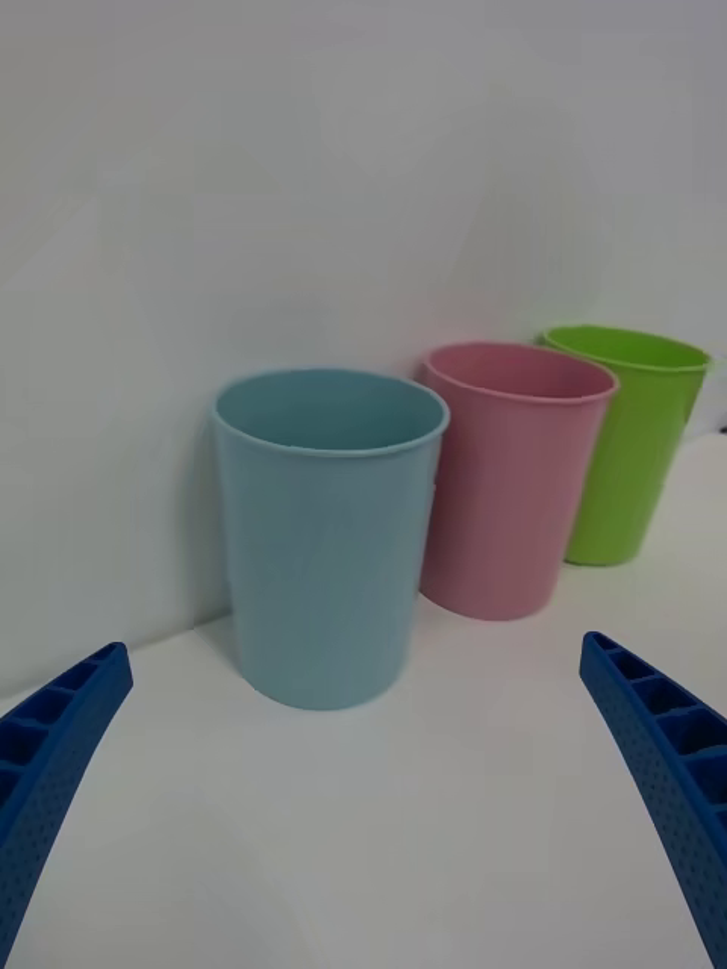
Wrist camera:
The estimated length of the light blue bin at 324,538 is two hundred sixty-six millimetres.
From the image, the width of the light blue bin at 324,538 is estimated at one hundred forty-five millimetres.
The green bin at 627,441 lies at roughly five hundred sixty-seven millimetres from the camera.
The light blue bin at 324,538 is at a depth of three hundred seventy-nine millimetres.
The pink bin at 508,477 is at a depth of four hundred eighty-six millimetres.
